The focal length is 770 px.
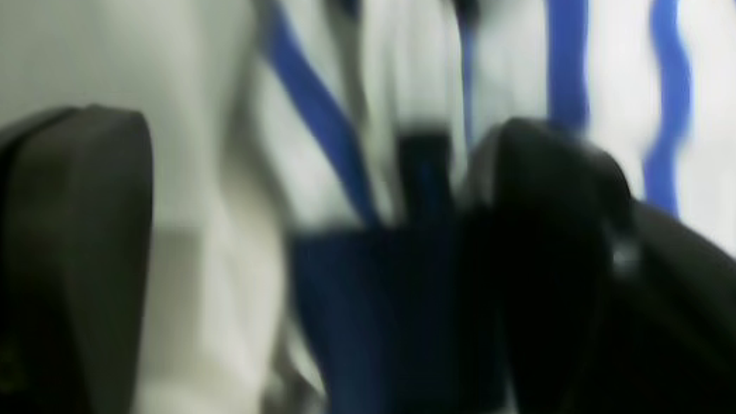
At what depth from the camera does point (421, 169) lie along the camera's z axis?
16.8cm

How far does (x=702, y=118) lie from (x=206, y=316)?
12.3 centimetres

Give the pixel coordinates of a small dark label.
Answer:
[380, 325]

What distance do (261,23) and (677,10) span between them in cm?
9.2

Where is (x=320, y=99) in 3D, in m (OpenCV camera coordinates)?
(-0.011, -0.023, 0.169)

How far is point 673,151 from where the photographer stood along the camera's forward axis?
178 millimetres

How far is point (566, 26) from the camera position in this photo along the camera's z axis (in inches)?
6.85

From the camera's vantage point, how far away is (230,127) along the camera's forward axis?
17.7 centimetres

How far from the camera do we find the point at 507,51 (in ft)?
0.57

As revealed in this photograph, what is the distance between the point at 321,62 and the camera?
0.554ft

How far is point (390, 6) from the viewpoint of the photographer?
16.9 centimetres

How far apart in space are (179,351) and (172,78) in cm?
6.6

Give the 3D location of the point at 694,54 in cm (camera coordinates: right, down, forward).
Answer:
(7.1, -3.3, 17.8)

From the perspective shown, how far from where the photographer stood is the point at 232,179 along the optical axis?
0.18 meters

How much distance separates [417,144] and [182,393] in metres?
0.09
